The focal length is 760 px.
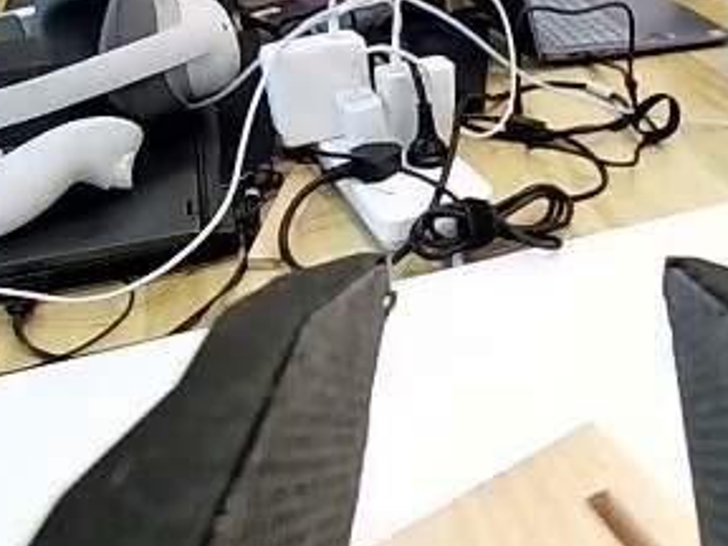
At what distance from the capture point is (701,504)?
8.0 cm

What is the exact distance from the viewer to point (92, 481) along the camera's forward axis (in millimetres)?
65

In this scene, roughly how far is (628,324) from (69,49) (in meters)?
0.499

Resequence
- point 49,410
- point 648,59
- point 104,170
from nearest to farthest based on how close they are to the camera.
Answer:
point 49,410 < point 104,170 < point 648,59

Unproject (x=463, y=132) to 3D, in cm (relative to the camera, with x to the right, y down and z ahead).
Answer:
(8.7, -12.4, 66.8)

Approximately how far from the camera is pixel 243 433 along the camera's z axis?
0.217 ft

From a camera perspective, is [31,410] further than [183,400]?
Yes

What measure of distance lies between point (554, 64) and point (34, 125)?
0.471 m

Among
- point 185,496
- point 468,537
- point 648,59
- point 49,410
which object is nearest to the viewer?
point 185,496

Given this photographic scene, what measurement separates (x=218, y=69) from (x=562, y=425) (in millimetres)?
433

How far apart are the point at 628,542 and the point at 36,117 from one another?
491 millimetres

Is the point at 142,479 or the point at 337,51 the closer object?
the point at 142,479

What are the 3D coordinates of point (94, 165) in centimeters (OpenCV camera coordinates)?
(-17.3, -7.2, 55.9)

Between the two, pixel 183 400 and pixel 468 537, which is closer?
pixel 183 400

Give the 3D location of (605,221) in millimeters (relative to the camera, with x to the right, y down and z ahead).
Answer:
(176, -39, 540)

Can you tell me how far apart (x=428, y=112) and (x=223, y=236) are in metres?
0.168

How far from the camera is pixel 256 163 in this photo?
0.600 metres

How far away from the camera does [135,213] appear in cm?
54.7

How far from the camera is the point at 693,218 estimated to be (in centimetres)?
51.7

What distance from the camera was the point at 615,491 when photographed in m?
0.312

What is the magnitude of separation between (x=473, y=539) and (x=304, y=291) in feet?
0.819

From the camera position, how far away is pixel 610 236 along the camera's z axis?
509mm

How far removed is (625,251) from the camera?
0.491 meters
